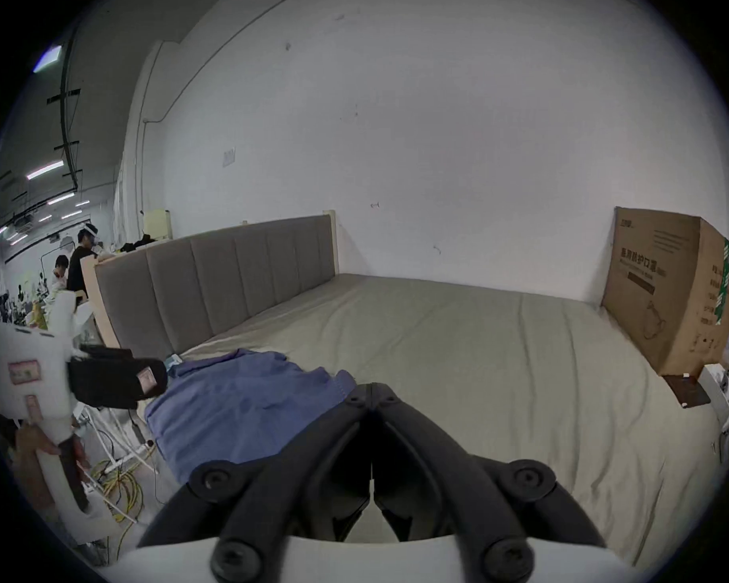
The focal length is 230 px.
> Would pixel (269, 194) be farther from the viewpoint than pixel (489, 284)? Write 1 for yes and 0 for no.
1
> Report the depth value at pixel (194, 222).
2175 mm
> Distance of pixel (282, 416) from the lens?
368 mm
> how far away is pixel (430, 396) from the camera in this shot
416 mm
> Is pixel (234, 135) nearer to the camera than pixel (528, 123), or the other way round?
pixel (528, 123)
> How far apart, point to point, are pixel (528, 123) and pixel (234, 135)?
2126 mm
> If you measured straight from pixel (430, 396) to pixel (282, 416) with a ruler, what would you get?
294 mm
